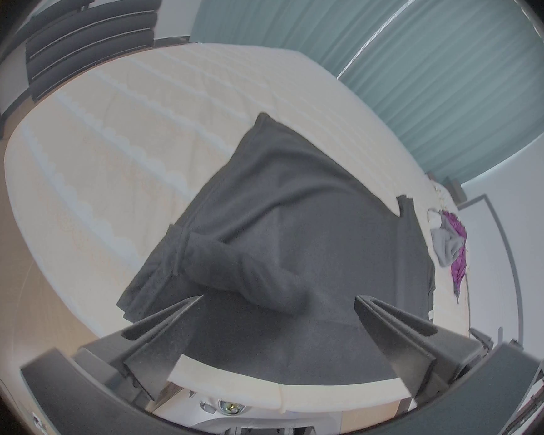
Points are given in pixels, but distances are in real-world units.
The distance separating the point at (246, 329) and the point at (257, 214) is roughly 0.108 m.
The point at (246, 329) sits 0.119 m from the camera.
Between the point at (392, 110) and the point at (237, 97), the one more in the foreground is the point at (237, 97).
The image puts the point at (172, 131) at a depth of 0.166 m.
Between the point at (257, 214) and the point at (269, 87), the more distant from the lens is the point at (269, 87).
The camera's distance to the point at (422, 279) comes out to 0.301 m.
